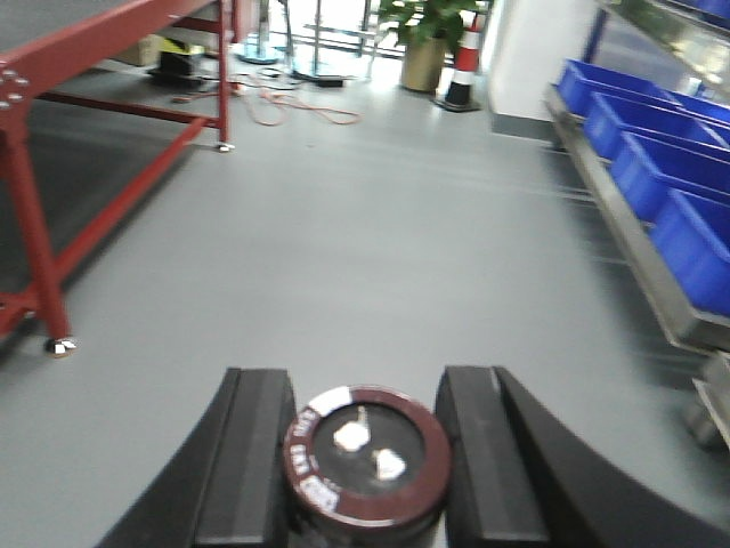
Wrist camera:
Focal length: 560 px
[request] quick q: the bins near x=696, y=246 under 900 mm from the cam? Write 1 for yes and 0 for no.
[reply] 0
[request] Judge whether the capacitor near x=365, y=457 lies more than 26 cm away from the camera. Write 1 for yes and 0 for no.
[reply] 0
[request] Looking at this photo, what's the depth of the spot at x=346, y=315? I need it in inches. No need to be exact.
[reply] 69 in
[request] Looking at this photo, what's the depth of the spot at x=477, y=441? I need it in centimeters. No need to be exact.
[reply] 11 cm
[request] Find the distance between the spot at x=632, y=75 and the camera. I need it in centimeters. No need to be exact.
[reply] 275 cm
